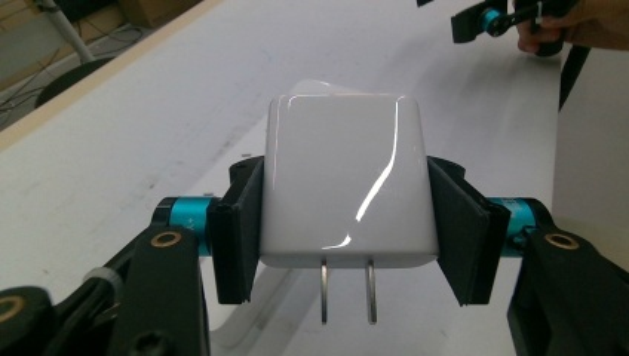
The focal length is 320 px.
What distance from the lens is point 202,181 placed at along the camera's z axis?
23.6 centimetres

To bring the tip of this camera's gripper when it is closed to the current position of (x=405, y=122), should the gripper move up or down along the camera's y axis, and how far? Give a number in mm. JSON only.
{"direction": "up", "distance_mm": 23}

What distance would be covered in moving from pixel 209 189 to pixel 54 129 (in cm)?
27.0

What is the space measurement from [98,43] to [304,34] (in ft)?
8.302

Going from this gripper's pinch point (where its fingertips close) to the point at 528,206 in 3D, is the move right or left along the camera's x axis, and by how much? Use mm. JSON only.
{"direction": "right", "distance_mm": 38}

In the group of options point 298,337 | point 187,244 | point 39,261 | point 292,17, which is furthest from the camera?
point 292,17

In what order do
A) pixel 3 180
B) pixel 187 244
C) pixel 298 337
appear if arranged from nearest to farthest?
pixel 187 244 → pixel 298 337 → pixel 3 180

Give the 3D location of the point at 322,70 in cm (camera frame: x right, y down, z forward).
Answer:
(0.9, -12.5, 37.3)

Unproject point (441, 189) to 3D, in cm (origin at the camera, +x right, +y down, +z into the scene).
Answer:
(3.0, 0.3, 7.7)

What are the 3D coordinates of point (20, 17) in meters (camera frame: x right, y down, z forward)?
(-1.583, -0.865, 1.724)

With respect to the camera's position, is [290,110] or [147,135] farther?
[147,135]

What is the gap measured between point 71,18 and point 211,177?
106.41 inches

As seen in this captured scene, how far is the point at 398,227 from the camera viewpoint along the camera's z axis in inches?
3.02

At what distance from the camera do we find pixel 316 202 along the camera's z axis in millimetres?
79

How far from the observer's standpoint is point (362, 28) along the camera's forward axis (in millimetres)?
429

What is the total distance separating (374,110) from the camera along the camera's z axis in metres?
0.090

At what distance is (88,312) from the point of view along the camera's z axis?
0.175ft

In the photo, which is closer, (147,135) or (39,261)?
(39,261)

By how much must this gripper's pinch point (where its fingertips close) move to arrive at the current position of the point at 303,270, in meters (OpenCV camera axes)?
(-0.017, 0.054, 0.099)

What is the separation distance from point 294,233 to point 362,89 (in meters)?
0.288

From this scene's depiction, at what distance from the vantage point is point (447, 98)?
31.1 cm

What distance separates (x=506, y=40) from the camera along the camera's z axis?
36.6 cm

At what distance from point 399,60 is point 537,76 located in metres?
0.138

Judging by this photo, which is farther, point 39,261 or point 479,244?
point 39,261

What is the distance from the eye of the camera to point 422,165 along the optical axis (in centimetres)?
8.3

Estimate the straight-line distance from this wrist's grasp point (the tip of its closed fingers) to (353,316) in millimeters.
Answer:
107

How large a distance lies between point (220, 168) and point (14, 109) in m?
2.331
